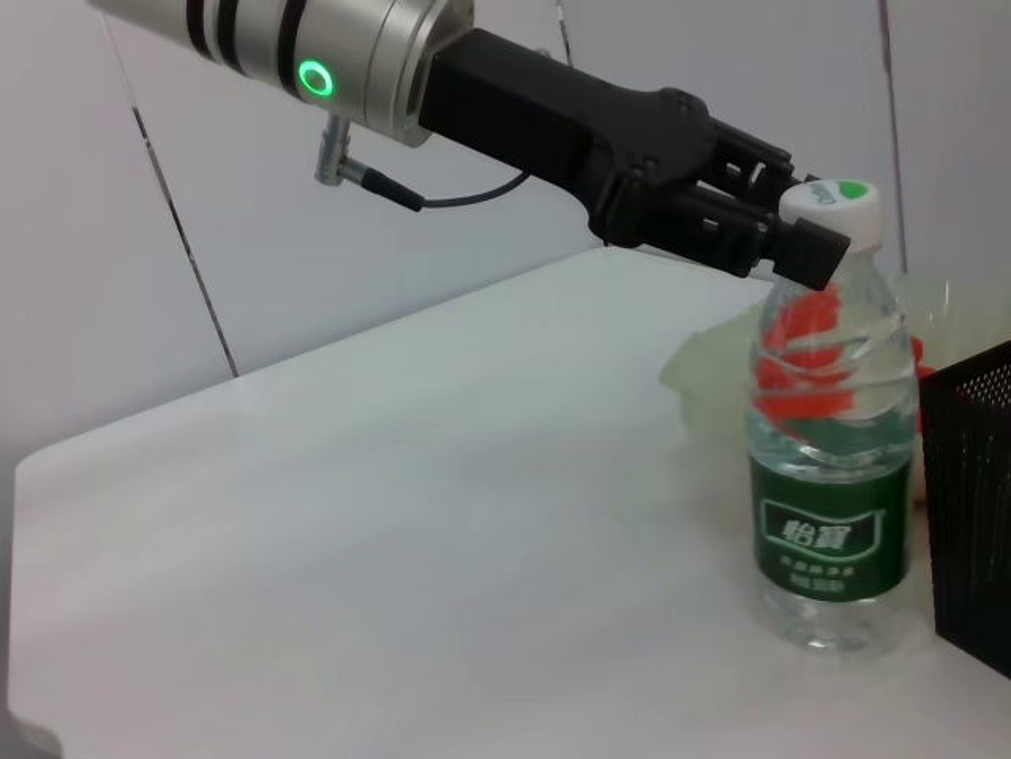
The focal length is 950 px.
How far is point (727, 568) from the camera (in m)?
0.449
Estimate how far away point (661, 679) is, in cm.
39.2
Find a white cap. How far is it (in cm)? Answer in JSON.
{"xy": [844, 206], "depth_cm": 31.4}
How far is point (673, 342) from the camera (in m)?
0.727
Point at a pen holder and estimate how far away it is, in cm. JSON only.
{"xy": [967, 399], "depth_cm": 31.9}
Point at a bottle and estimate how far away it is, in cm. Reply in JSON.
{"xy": [833, 410], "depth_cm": 32.7}
